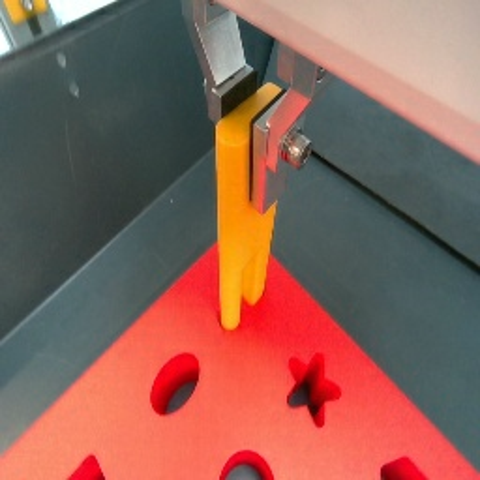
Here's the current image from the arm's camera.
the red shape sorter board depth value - 7.9 inches
